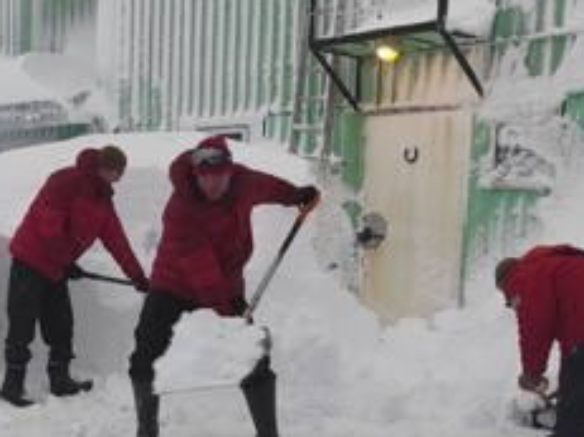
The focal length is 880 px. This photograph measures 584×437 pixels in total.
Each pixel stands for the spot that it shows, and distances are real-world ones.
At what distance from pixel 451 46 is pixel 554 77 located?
0.73 meters

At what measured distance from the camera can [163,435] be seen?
441 cm

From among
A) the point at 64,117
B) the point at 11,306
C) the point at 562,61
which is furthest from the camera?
the point at 64,117

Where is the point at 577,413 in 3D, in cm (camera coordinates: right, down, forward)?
(114, 79, 396)

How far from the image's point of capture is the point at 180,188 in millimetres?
4100

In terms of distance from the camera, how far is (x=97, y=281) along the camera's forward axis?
575cm

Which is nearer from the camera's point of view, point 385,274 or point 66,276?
point 66,276

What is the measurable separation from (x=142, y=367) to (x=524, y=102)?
149 inches

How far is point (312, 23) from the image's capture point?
7.65 metres

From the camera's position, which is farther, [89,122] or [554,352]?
[89,122]

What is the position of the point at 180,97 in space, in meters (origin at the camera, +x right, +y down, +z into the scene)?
(-1.25, -1.36, 9.84)

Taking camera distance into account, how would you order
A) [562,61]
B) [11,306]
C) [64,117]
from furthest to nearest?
[64,117], [562,61], [11,306]

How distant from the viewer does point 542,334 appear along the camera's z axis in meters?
4.05

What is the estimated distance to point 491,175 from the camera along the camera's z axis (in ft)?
22.4

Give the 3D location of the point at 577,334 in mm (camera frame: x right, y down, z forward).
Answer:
(1147, 473, 3970)

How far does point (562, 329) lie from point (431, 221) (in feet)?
10.6

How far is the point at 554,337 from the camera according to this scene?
13.5 ft

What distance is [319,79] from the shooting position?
8249mm

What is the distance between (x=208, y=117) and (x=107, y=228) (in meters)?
4.50

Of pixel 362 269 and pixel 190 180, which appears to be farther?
pixel 362 269

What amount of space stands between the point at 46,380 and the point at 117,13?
6377 millimetres

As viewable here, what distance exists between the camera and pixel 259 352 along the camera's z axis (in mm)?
3943

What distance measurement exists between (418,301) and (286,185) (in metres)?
3.11
